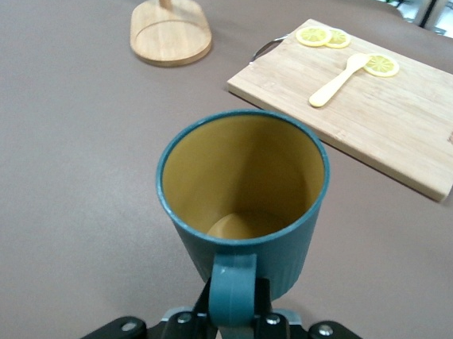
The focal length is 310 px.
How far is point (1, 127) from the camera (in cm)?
41.3
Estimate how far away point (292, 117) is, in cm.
41.8
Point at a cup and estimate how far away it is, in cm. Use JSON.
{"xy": [242, 176], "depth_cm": 21.2}
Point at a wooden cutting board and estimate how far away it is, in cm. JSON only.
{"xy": [410, 124], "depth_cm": 41.5}
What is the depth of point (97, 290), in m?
0.296
